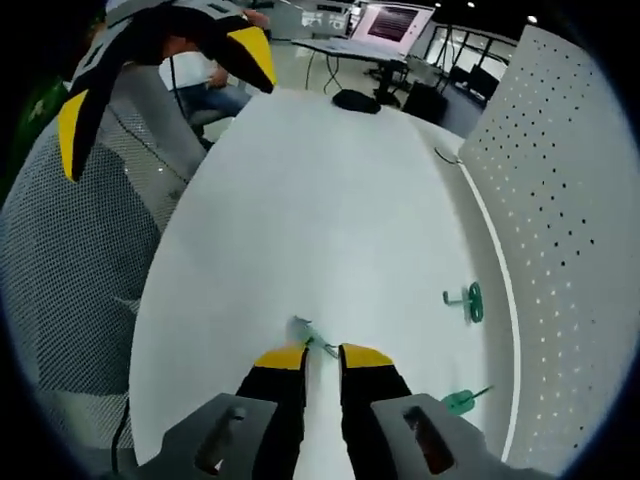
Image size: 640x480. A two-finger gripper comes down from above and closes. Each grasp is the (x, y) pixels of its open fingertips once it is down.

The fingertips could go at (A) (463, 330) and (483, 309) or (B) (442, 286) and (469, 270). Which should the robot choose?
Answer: A

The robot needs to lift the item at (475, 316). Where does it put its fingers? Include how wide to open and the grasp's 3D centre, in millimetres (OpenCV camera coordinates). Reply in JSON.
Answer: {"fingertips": [[457, 318], [482, 297]], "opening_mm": 55, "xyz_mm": [160, 64, 181]}

